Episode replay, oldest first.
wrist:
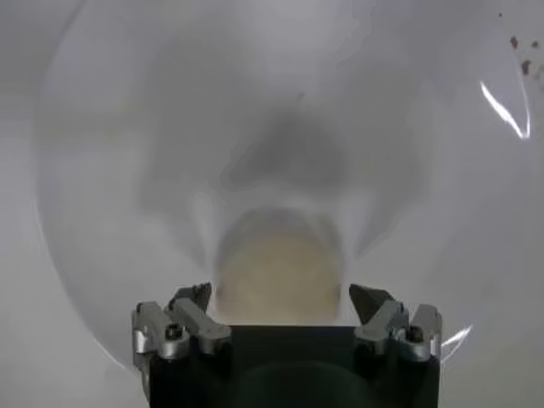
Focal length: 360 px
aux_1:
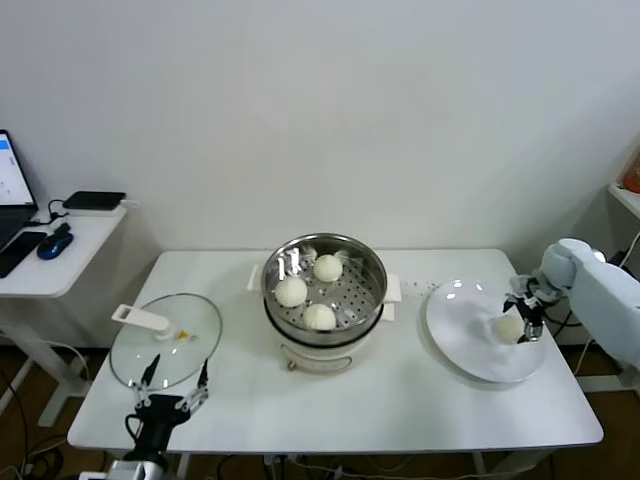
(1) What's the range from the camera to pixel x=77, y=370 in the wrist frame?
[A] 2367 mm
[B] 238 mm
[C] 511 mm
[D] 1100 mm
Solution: [B] 238 mm
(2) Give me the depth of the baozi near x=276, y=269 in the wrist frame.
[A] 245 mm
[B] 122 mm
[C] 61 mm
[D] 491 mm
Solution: [A] 245 mm
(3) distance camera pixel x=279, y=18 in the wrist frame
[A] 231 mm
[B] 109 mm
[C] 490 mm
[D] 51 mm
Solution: [A] 231 mm
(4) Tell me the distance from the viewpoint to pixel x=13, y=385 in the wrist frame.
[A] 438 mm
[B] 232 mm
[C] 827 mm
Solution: [B] 232 mm
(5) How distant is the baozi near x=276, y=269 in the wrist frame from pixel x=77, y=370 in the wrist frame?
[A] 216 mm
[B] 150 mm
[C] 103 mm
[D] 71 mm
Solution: [B] 150 mm
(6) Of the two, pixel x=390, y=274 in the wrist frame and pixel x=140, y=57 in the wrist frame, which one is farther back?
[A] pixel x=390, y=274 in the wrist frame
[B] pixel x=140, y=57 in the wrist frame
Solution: [A] pixel x=390, y=274 in the wrist frame
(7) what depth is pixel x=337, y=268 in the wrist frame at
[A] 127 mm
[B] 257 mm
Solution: [B] 257 mm
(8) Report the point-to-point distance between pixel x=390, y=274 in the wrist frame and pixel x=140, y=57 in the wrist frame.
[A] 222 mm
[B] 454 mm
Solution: [A] 222 mm
